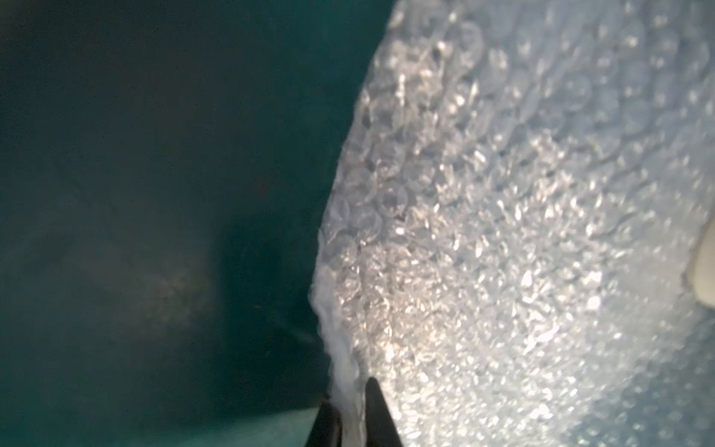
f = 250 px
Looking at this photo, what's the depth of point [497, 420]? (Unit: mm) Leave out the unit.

118

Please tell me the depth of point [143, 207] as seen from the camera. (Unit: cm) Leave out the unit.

6.1

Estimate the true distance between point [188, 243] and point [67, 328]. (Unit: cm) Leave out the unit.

3.8

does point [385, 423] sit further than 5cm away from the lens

yes

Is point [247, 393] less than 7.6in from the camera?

yes

